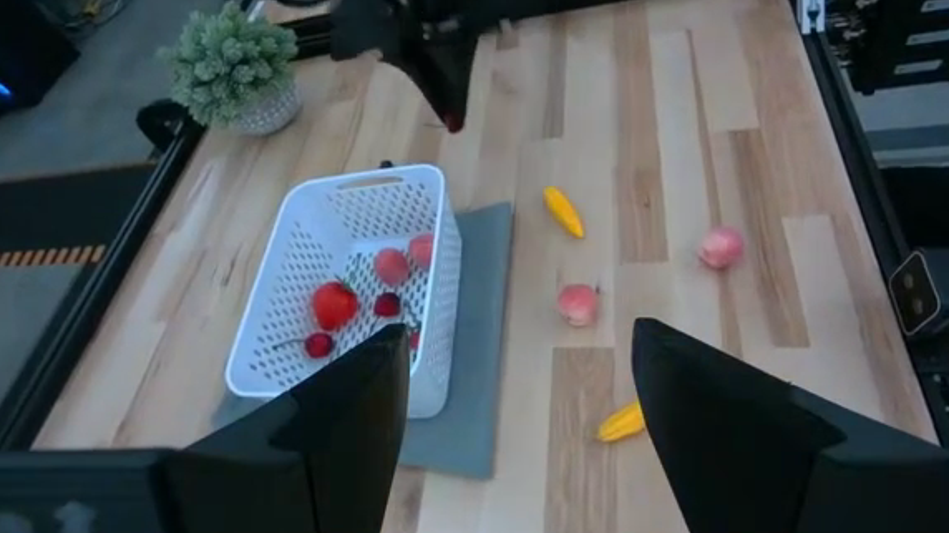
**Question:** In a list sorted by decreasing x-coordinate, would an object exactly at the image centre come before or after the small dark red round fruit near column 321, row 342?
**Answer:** before

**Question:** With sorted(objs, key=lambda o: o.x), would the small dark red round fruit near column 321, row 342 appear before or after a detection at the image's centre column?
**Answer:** before

